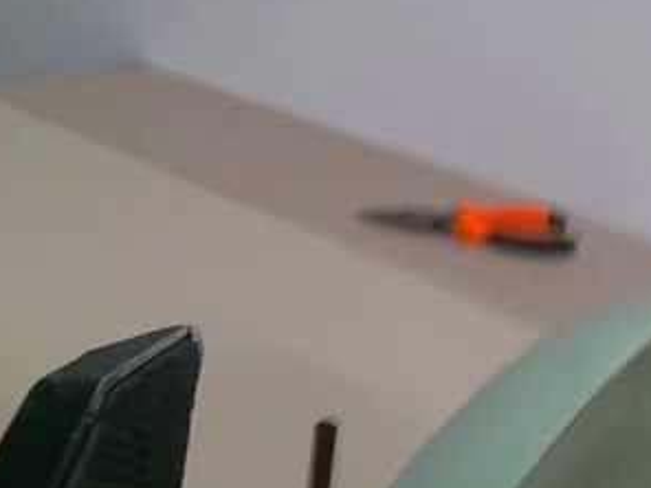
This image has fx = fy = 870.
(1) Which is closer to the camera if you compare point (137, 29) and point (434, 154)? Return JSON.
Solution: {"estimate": "point (434, 154)"}
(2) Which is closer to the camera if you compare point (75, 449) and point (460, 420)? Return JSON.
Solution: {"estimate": "point (75, 449)"}
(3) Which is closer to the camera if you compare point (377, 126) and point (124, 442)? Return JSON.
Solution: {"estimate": "point (124, 442)"}
